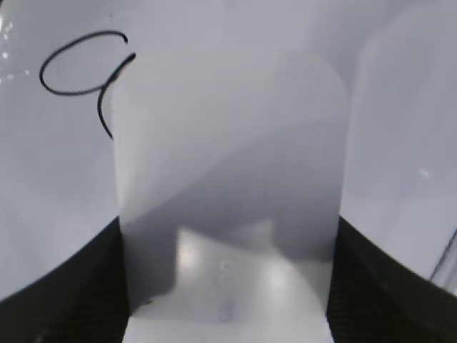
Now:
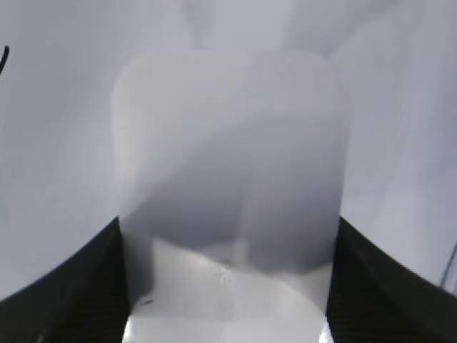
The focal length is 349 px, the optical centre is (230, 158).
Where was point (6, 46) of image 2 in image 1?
out of view
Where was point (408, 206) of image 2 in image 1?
[434, 154]
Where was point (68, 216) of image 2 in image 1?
[94, 118]
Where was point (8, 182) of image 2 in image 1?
[38, 73]
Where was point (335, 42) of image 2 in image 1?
out of view
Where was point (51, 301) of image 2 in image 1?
on the gripper
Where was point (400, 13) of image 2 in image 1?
out of view
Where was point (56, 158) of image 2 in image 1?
[88, 55]
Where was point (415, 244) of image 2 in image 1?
[435, 195]
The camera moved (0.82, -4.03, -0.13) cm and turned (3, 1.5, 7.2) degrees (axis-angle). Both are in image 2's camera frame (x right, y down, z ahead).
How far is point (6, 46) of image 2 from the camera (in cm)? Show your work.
In image 1: out of view, so can't triangulate
Estimated depth ≈ 20.2 cm
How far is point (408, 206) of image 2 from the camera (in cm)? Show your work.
In image 1: (434, 154)
Lens distortion: small
Corrected for the turn = (434, 154) rotated by (-3, -1.5, -7.2) degrees = (421, 148)
Shift in y = 148 − 206 = -58 px
Pixels from centre = 148 − 158 = -10 px
Depth = (focal length × move down − pixels from centre × move ahead) / shift = (349 × (-4.03) − (-10) × (-0.13)) / (-58) = (-1406.47 − 1.3) / (-58) = -1407.77 / (-58) = 24.3 cm
